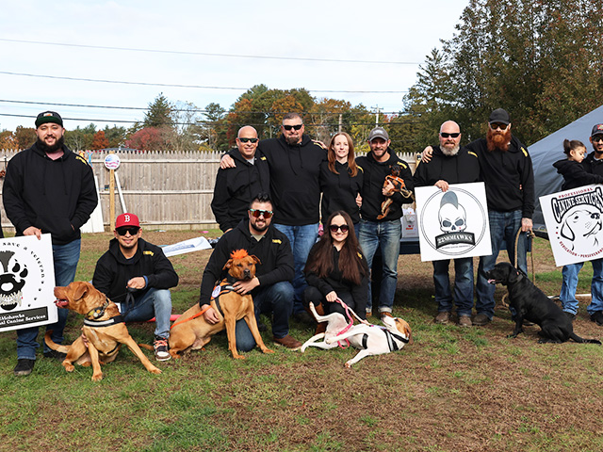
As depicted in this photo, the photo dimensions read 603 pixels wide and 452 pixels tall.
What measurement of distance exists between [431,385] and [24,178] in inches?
146

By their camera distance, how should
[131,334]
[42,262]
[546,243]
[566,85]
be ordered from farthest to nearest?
[566,85] → [546,243] → [131,334] → [42,262]

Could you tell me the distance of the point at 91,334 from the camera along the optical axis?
4.48 metres

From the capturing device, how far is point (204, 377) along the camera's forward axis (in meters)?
4.54

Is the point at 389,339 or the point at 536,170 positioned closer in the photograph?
the point at 389,339

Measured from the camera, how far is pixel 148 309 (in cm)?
513

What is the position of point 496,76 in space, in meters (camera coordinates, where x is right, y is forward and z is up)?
(8.77, 25.03, 6.73)

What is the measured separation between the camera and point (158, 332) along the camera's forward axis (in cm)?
500

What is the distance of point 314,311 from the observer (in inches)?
215

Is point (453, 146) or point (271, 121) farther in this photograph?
point (271, 121)

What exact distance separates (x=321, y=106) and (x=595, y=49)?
42.2 meters

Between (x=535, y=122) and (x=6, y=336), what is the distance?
21.5 m

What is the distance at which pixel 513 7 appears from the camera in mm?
24619

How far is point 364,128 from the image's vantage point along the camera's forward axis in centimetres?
5488

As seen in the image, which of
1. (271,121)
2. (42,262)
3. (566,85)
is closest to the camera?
(42,262)

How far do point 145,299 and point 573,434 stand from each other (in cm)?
357

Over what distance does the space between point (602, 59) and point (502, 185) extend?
18868 millimetres

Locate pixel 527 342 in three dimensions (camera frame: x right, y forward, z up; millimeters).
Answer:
(2231, 5479, -1151)

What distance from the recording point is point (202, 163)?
16.9m

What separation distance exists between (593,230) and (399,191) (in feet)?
7.54

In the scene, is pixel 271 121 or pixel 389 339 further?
pixel 271 121

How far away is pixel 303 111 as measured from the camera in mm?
59966

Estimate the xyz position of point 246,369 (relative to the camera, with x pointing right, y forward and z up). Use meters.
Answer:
(-0.46, 4.71, -1.20)
